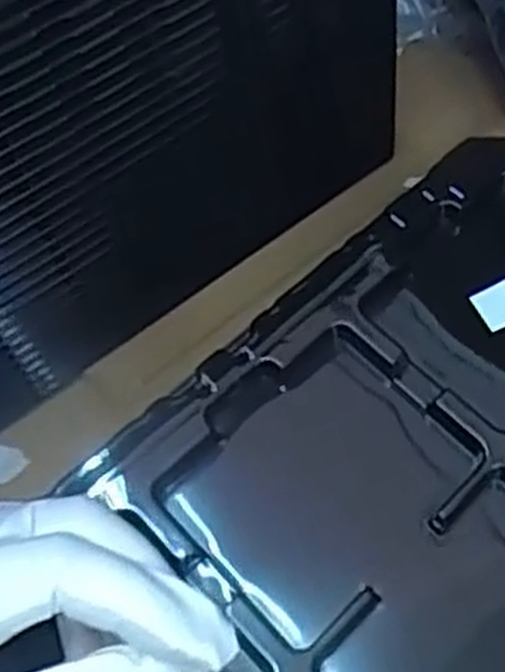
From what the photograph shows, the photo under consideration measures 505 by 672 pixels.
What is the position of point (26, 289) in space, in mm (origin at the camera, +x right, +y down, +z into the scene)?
(-95, -21, 404)

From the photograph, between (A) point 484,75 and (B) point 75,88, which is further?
(A) point 484,75

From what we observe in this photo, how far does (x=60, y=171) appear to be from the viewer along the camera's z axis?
0.36 m

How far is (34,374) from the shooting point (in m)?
0.44

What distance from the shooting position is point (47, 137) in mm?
345

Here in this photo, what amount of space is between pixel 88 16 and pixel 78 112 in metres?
0.04

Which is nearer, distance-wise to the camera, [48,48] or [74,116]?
[48,48]

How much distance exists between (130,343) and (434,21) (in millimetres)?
262

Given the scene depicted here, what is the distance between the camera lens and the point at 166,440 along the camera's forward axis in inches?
13.81

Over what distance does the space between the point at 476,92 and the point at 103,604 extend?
39.0 centimetres

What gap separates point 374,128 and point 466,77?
10.1cm

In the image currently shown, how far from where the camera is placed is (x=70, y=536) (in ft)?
0.85

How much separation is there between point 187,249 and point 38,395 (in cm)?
9.6

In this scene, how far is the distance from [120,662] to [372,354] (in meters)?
0.15

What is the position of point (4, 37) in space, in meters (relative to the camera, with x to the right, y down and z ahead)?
(-0.080, -0.097, 0.301)

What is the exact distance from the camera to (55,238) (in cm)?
39.3

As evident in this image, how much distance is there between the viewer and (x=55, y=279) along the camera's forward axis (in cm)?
41.2

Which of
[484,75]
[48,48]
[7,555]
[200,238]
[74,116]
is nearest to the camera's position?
[7,555]

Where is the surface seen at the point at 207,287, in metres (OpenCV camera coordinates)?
(-0.023, -0.025, 0.477)

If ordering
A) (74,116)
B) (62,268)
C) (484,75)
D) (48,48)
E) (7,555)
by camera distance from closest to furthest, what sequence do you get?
(7,555) < (48,48) < (74,116) < (62,268) < (484,75)

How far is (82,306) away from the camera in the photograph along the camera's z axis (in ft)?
1.42

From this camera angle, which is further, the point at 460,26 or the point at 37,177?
the point at 460,26

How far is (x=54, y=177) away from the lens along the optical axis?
1.187 ft
